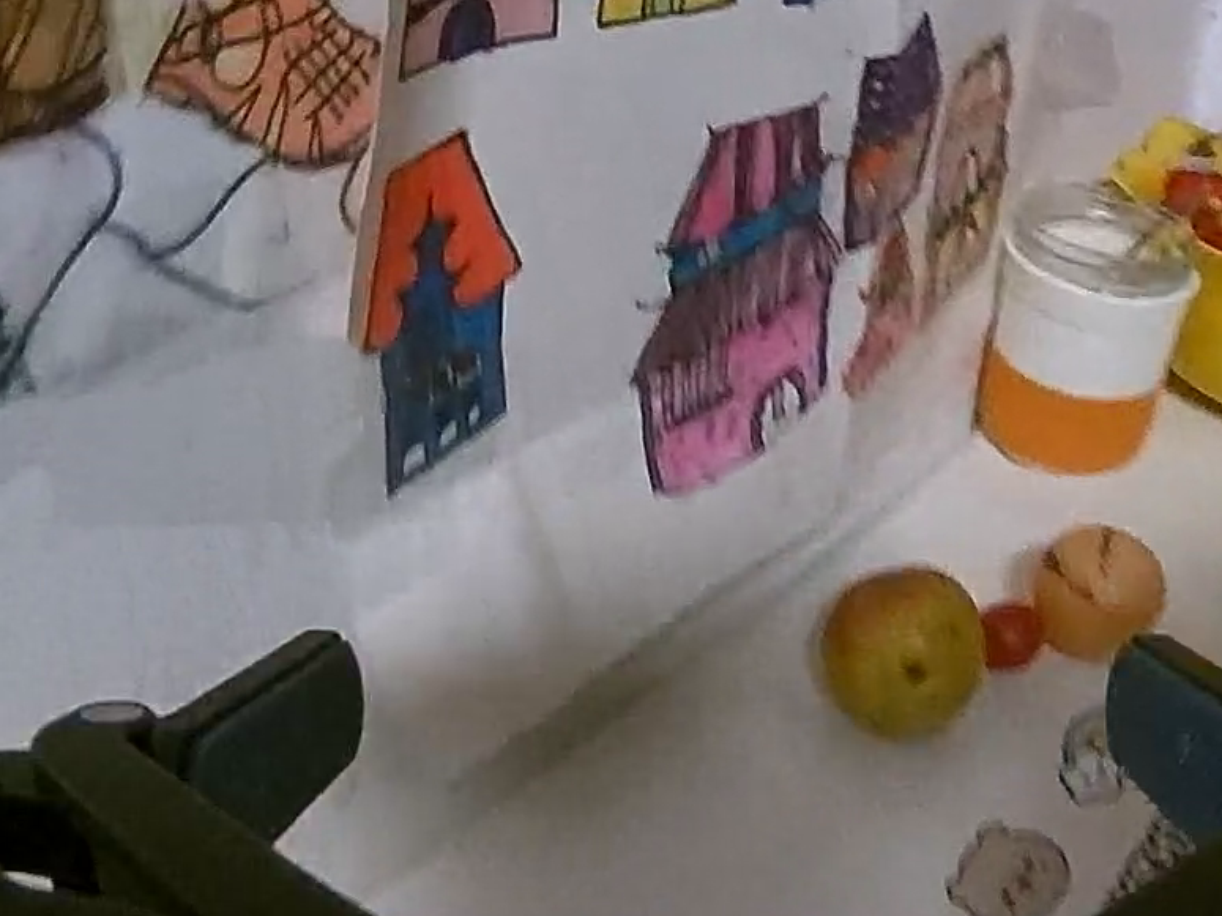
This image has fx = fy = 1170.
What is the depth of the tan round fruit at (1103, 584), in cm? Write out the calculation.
Real size ≈ 4.7 cm
Endpoints: (1043, 629), (1151, 550)
Apparent size = sqrt((1151 - 1043)^2 + (629 - 550)^2) = 134 px
Distance = focal length * real size / apparent size = 1170 * 4.7 / 134 = 41.0 cm
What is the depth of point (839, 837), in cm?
32.4
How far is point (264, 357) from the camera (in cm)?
22.1
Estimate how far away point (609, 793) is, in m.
0.334
